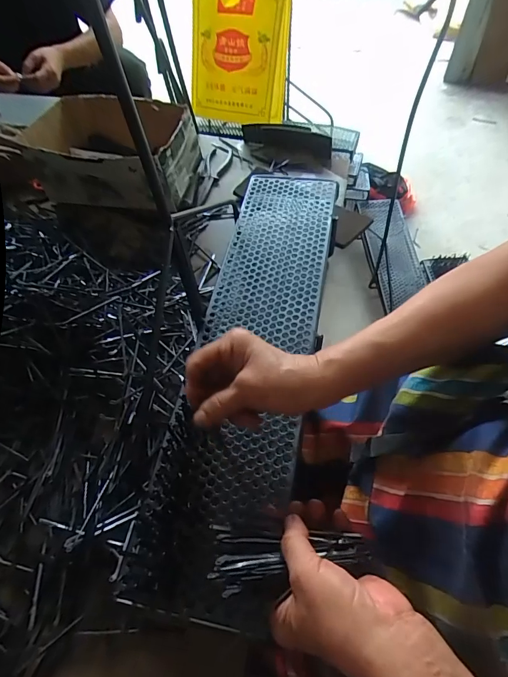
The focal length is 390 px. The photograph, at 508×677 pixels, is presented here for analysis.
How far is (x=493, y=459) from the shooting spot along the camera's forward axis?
282 mm

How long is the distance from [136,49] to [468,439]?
1.481 m

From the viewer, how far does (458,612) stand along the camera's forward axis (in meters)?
0.278

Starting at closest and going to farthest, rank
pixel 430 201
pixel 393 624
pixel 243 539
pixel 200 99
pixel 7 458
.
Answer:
pixel 393 624 < pixel 243 539 < pixel 7 458 < pixel 200 99 < pixel 430 201

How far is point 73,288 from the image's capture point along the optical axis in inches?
22.96

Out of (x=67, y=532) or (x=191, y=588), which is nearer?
(x=191, y=588)

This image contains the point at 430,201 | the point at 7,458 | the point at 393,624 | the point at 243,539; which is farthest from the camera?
the point at 430,201

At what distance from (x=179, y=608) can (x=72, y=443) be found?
0.258 metres

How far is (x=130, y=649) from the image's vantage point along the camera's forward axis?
390mm

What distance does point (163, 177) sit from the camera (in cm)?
66.5

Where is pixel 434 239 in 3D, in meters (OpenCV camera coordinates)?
(0.633, -0.347, 1.376)

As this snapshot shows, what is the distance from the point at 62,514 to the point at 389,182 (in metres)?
1.417

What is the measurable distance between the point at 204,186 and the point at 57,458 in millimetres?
552

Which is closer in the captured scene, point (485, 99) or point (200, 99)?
point (200, 99)

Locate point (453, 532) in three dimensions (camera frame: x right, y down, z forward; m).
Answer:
(0.152, 0.148, 0.299)

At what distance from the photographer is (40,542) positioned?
0.447 m

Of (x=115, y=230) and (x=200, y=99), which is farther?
(x=200, y=99)

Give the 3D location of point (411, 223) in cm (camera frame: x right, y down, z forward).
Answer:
(57.5, -42.1, 143.0)

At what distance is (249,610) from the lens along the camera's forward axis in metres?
0.333

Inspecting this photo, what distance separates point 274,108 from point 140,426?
1094 millimetres

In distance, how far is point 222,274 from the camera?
65.7 cm

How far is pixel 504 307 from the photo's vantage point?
333 mm

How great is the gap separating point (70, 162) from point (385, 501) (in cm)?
70.9
